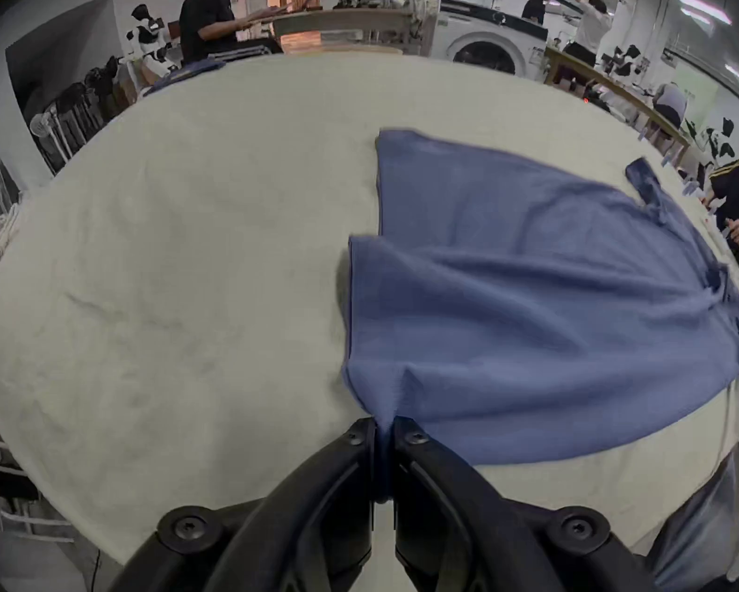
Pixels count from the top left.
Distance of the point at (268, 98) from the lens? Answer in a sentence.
That's 34.3 cm.
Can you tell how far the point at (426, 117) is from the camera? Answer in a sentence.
Its depth is about 31.1 cm.
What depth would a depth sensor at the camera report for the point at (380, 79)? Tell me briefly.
Close to 40.9 cm.
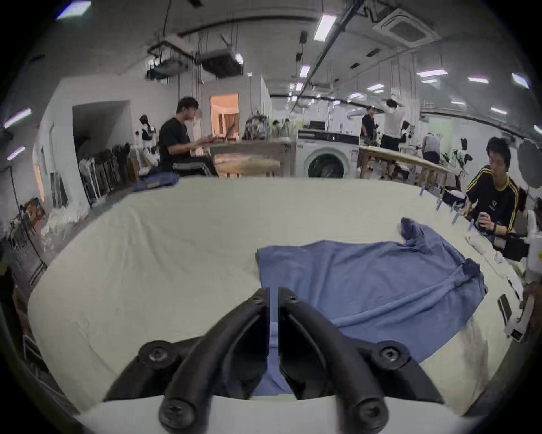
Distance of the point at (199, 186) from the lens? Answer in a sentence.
That's 78.7 cm.
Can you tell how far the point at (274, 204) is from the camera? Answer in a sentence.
Its depth is about 60.2 cm.
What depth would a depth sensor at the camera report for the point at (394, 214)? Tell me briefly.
Close to 54.0 cm.
